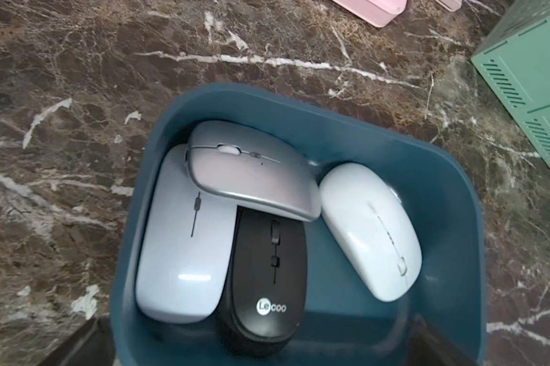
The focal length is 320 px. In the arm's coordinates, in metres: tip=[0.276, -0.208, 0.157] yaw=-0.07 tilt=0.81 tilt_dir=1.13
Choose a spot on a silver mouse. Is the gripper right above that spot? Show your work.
Silver mouse: at (250, 174)
Going straight down, the gripper lands at: (190, 290)
Offset right in the image ≈ 0.032 m
Offset up in the image ≈ 0.066 m
Image right, in the arm's axes = (cos(yaw), sin(yaw)) = (cos(-0.07), sin(-0.07)) = (0.998, -0.070)
Image up, in the arm's axes = (-sin(yaw), cos(yaw)) = (0.070, 0.998)
Move = offset right * image right + offset up * image up = 0.032 * (0.998, -0.070) + 0.066 * (0.070, 0.998) = (0.037, 0.064) m
Goal = tip + move = (0.276, -0.208) + (0.037, 0.064) = (0.313, -0.144) m
Distance to move = sqrt(0.037^2 + 0.064^2) = 0.074 m
Lined up (within 0.02 m)? 0.074 >= 0.02, so no
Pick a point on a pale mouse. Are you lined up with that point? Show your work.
Pale mouse: at (181, 244)
Going straight down, the gripper lands at: (190, 290)
Offset right in the image ≈ -0.008 m
Offset up in the image ≈ 0.026 m
Image right, in the arm's axes = (cos(yaw), sin(yaw)) = (cos(-0.07), sin(-0.07)) = (0.998, -0.070)
Image up, in the arm's axes = (-sin(yaw), cos(yaw)) = (0.070, 0.998)
Move = offset right * image right + offset up * image up = -0.008 * (0.998, -0.070) + 0.026 * (0.070, 0.998) = (-0.006, 0.027) m
Goal = tip + move = (0.276, -0.208) + (-0.006, 0.027) = (0.270, -0.181) m
Distance to move = sqrt((-0.006)^2 + 0.027^2) = 0.028 m
Lined up (within 0.02 m)? 0.028 >= 0.02, so no
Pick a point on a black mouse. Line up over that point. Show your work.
Black mouse: at (265, 280)
Going straight down, the gripper lands at: (190, 290)
Offset right in the image ≈ 0.048 m
Offset up in the image ≈ 0.003 m
Image right, in the arm's axes = (cos(yaw), sin(yaw)) = (cos(-0.07), sin(-0.07)) = (0.998, -0.070)
Image up, in the arm's axes = (-sin(yaw), cos(yaw)) = (0.070, 0.998)
Move = offset right * image right + offset up * image up = 0.048 * (0.998, -0.070) + 0.003 * (0.070, 0.998) = (0.048, 0.000) m
Goal = tip + move = (0.276, -0.208) + (0.048, 0.000) = (0.324, -0.208) m
Distance to move = sqrt(0.048^2 + 0.000^2) = 0.048 m
Lined up already (within 0.02 m)? 0.048 >= 0.02, so no
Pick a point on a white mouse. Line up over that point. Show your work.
White mouse: at (370, 229)
Going straight down, the gripper lands at: (190, 290)
Offset right in the image ≈ 0.133 m
Offset up in the image ≈ 0.035 m
Image right, in the arm's axes = (cos(yaw), sin(yaw)) = (cos(-0.07), sin(-0.07)) = (0.998, -0.070)
Image up, in the arm's axes = (-sin(yaw), cos(yaw)) = (0.070, 0.998)
Move = offset right * image right + offset up * image up = 0.133 * (0.998, -0.070) + 0.035 * (0.070, 0.998) = (0.135, 0.026) m
Goal = tip + move = (0.276, -0.208) + (0.135, 0.026) = (0.411, -0.182) m
Distance to move = sqrt(0.135^2 + 0.026^2) = 0.137 m
Lined up already (within 0.02 m)? 0.137 >= 0.02, so no
